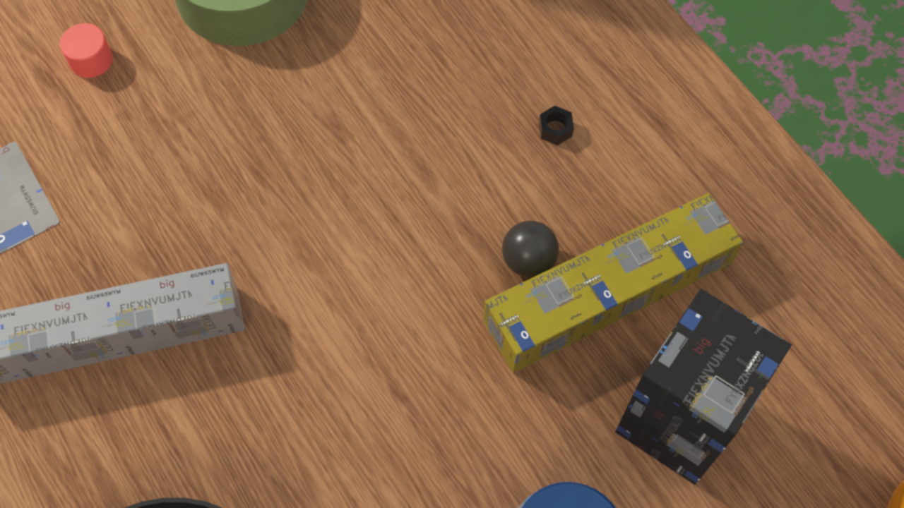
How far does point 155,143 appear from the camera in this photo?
939mm

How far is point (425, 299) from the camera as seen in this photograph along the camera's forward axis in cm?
88.4

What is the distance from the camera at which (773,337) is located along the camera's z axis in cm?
73.9

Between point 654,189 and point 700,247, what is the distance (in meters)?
0.083

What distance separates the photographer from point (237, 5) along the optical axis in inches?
36.91

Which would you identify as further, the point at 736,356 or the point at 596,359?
the point at 596,359

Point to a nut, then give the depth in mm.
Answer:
(556, 116), 945 mm

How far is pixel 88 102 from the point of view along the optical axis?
3.130 feet

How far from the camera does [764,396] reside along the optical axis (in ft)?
2.805

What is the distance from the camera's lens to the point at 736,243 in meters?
0.863

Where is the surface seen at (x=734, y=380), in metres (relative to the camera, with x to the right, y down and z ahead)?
(0.174, 0.078, 0.726)

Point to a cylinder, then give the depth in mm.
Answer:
(86, 50), 942 mm

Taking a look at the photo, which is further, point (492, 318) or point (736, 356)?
point (492, 318)

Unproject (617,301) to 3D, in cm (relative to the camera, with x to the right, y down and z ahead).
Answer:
(11.9, 3.4, 84.2)

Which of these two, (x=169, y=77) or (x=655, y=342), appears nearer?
(x=655, y=342)

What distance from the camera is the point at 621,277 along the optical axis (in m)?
0.850

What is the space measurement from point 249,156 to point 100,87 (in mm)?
141

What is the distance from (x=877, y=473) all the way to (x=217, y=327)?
0.483 metres

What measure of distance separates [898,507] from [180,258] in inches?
21.31
